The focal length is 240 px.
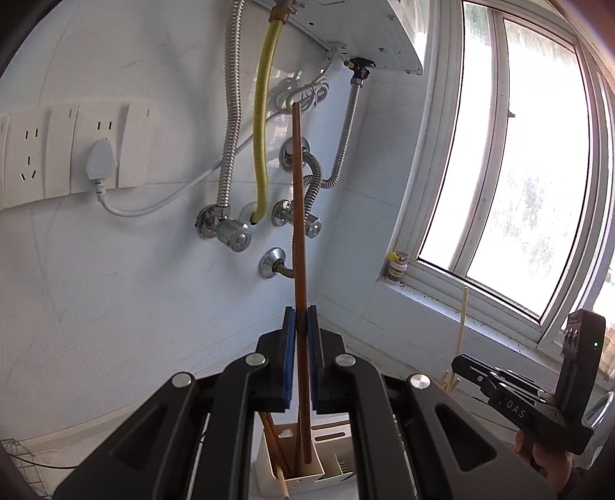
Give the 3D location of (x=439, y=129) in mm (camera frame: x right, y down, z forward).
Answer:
(336, -318, 450)

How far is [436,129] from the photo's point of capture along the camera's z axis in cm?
45.1

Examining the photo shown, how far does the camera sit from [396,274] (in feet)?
1.829

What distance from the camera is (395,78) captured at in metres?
0.416

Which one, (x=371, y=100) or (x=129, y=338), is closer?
(x=129, y=338)

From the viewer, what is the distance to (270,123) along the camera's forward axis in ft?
1.008

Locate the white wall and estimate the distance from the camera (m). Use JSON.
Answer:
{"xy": [115, 277], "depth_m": 0.217}

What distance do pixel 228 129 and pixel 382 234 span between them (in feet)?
1.364

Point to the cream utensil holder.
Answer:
[292,467]

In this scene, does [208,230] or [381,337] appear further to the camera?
[381,337]

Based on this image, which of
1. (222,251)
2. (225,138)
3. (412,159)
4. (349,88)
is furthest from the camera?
(412,159)

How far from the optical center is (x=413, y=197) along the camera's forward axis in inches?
20.79

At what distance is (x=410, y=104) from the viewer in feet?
1.370

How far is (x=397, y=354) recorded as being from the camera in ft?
1.847

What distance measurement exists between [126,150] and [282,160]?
24.4 centimetres

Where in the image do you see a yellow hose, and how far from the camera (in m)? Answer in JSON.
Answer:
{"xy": [260, 127], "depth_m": 0.246}

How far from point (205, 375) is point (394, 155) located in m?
0.638

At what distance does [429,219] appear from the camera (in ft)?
1.735

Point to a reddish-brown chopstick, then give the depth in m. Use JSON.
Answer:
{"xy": [298, 215], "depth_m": 0.124}

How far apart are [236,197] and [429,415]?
0.334m

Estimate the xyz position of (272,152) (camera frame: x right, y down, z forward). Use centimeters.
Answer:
(-4.9, -16.3, 33.9)
